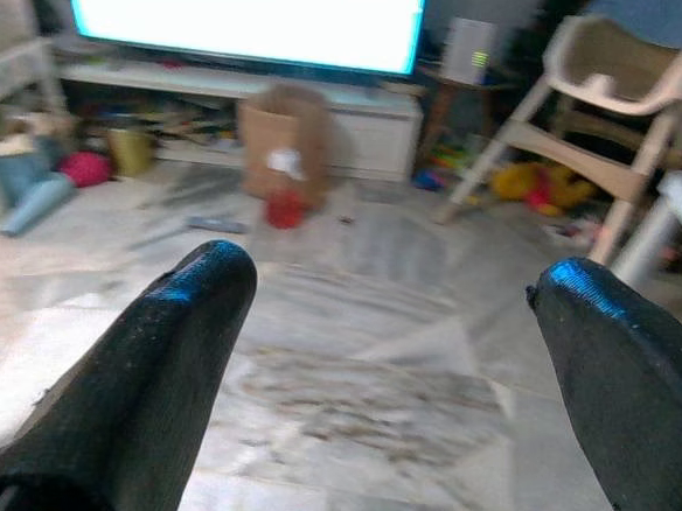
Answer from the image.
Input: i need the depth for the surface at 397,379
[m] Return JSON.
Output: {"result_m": 1.034}
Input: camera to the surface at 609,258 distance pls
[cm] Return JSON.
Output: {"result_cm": 126.6}
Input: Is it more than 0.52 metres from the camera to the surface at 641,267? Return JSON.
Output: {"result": true}
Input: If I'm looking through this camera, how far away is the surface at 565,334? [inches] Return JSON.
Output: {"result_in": 3.5}
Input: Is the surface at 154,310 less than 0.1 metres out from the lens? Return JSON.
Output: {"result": true}
